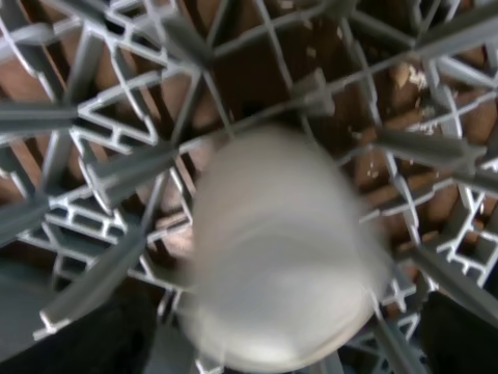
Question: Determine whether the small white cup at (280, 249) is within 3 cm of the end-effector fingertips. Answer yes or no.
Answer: Yes

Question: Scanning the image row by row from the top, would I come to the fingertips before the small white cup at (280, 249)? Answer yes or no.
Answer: No

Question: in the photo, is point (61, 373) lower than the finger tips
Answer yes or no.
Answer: Yes

